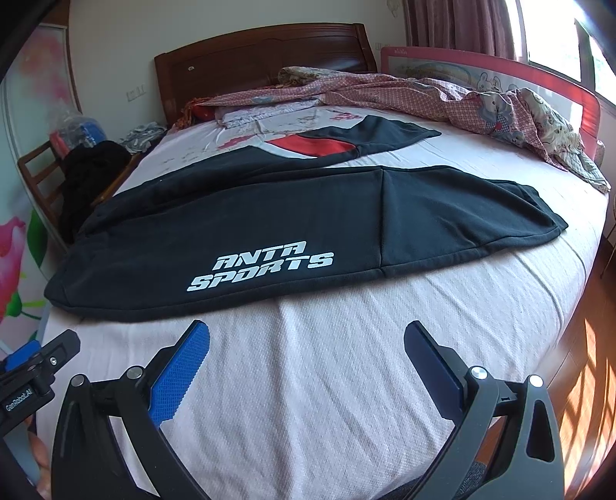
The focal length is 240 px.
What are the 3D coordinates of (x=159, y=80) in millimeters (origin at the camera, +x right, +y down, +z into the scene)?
(-1075, -1284, 1092)

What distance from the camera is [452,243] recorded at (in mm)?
203

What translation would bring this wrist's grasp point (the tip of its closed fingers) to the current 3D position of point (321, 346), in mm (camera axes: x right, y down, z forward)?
(8, 27, 32)

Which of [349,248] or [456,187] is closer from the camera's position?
[349,248]

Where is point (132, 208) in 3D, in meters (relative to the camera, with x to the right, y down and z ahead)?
(-0.292, -0.082, 0.310)

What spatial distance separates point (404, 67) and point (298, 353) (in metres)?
2.005

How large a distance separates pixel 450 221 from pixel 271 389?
23.6 cm

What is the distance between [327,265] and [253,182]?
0.654 ft

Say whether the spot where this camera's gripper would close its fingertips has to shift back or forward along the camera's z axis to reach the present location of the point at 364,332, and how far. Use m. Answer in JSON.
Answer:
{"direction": "forward", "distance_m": 0.034}

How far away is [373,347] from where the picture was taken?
0.508 ft

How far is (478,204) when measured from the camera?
0.808 ft

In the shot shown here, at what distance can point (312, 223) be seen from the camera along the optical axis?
0.251 meters

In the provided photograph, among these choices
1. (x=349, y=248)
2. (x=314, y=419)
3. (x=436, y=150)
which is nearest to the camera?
(x=314, y=419)

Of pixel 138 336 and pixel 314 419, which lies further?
pixel 138 336

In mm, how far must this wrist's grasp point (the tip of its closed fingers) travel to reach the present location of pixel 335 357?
44

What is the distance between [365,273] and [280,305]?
0.241 ft

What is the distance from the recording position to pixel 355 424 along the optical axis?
11.9cm

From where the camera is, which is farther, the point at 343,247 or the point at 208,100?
the point at 208,100

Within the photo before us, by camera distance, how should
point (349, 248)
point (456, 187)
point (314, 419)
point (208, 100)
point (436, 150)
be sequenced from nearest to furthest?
1. point (314, 419)
2. point (349, 248)
3. point (456, 187)
4. point (436, 150)
5. point (208, 100)

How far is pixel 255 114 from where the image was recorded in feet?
2.782

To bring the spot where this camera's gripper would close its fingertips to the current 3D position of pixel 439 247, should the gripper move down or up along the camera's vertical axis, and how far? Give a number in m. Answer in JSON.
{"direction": "up", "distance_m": 0.046}

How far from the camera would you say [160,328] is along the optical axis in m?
0.183

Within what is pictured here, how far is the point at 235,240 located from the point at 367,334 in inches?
6.52

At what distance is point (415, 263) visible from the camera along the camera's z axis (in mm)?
190

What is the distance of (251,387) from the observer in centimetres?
14.4

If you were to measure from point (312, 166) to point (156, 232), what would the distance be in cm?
24.9

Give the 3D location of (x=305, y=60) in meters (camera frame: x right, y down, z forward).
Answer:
(-0.021, -1.549, 1.385)
